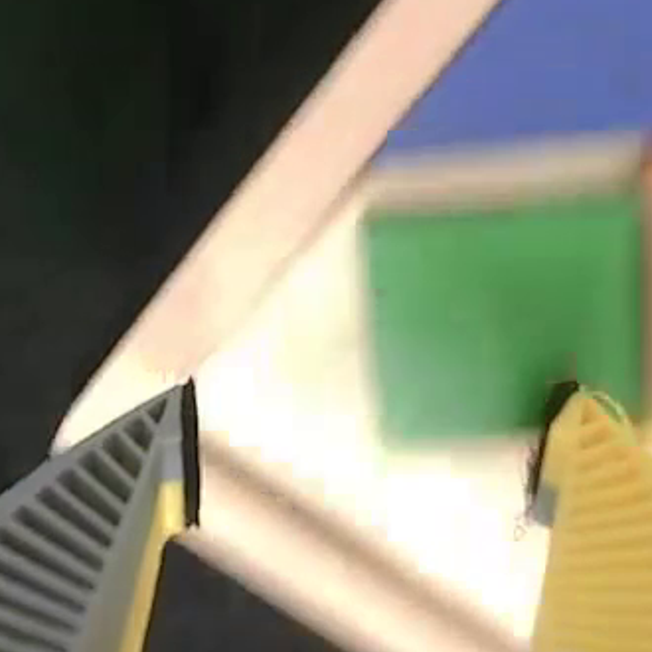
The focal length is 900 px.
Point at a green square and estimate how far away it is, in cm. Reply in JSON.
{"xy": [504, 303], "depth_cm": 12.3}
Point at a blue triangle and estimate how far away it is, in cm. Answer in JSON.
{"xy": [631, 30], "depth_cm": 11.0}
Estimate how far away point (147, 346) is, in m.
0.128
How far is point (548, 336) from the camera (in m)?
0.124
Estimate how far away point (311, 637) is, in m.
0.148
